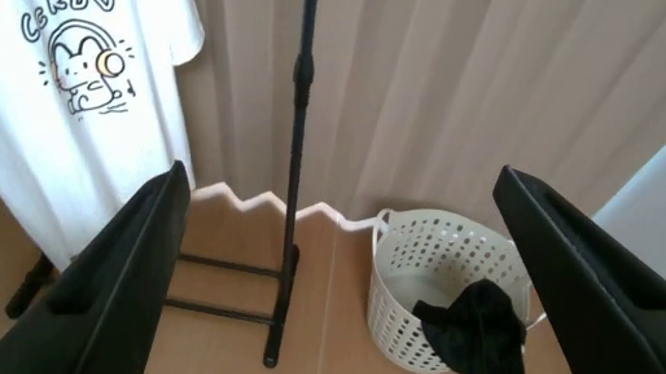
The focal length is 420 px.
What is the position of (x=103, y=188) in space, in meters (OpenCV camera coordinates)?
(-0.508, 0.002, 0.912)

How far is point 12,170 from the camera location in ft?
2.422

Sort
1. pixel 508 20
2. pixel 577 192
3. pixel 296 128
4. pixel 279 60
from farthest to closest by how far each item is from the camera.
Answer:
pixel 577 192 > pixel 279 60 > pixel 508 20 > pixel 296 128

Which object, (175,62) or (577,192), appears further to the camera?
(577,192)

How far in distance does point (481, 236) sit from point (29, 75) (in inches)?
43.58

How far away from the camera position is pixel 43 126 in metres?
0.731

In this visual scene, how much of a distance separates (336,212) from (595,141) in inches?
31.96

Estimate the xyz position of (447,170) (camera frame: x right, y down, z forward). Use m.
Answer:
(0.352, -0.051, 1.317)

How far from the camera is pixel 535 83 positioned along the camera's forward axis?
3.520ft

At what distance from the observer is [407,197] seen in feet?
4.659

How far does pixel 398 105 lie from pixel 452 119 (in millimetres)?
157

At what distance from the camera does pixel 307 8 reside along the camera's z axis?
2.024ft

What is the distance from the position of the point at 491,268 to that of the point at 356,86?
63.9 cm

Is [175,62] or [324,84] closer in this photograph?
[175,62]

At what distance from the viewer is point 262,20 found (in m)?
1.055

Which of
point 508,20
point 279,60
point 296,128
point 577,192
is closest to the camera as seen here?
point 296,128

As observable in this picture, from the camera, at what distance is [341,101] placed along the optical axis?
122.5cm

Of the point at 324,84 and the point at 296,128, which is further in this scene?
the point at 324,84

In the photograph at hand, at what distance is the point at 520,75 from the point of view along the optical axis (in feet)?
3.486

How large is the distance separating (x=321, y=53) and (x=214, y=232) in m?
0.702

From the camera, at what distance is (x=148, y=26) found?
768 millimetres

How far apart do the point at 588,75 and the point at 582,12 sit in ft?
0.560

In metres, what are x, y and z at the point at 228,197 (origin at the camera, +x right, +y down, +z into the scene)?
(-0.378, 0.037, 1.528)
